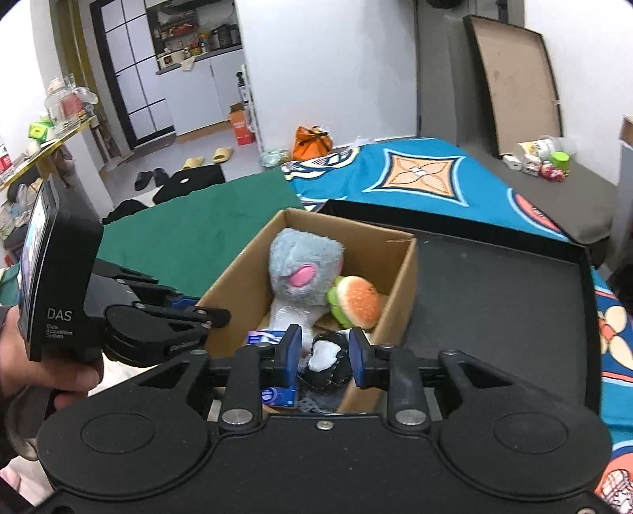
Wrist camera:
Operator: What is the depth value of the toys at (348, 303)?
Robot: ~27.5 centimetres
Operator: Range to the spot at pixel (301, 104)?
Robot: ~138.3 centimetres
